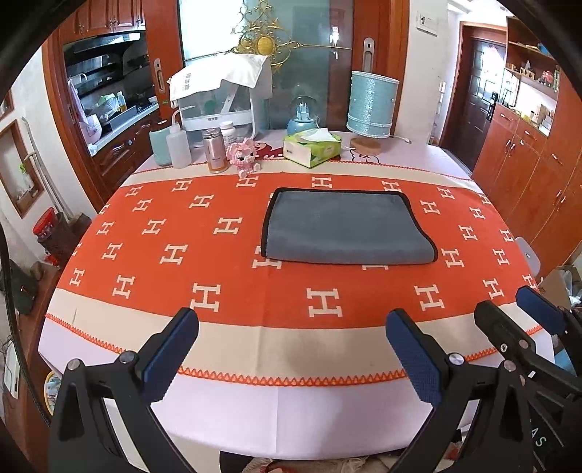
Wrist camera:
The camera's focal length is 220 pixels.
The grey towel at pixel [346, 227] lies at roughly 0.39 meters from the camera.
The distance from the camera to the orange patterned tablecloth at pixel [182, 255] is 0.37 meters.
Between the green tissue box at pixel [313, 147] and the snow globe at pixel [304, 116], the distance is 0.19 meters.
The distance between the lens and the snow globe at pixel [304, 116] is 0.60 meters.
The distance from the camera to the blue cylindrical lamp at pixel [371, 106] is 0.49 meters.
As the crow flies, the grey towel at pixel [346, 227] to the blue cylindrical lamp at pixel [371, 106] is 0.38 meters.
Relative to the camera, the white appliance at pixel [222, 98] sits at a depth of 0.55 meters.
The Euclidean distance from the orange patterned tablecloth at pixel [182, 255] to the spot at [226, 384] measures 0.23 meters.
